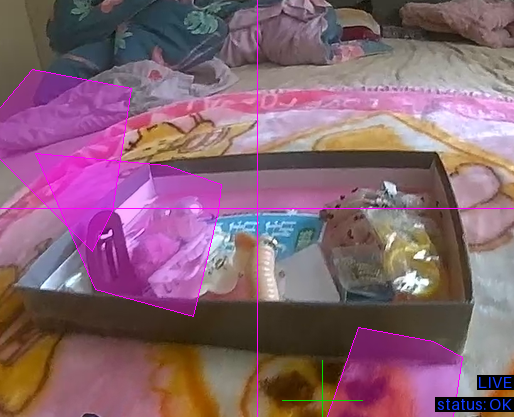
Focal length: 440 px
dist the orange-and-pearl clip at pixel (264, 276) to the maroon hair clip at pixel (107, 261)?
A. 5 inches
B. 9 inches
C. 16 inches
A.
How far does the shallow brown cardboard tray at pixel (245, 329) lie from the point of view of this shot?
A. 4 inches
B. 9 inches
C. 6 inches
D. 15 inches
B.
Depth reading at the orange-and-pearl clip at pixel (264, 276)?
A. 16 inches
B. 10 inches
B.
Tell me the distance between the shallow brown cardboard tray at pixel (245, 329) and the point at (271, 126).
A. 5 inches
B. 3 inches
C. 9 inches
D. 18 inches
D.
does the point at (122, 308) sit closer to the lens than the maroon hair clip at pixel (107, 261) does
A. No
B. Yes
B.
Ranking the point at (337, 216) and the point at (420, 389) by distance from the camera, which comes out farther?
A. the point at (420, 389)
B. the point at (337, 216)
B.
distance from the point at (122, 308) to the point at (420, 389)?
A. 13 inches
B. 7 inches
B.
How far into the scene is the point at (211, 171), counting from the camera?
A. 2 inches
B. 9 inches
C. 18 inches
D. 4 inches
C.
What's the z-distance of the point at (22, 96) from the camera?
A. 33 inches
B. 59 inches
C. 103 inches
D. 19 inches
C.
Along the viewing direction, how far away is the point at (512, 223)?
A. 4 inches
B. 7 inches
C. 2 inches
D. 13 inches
D.
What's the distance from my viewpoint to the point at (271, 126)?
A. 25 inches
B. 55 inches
A.
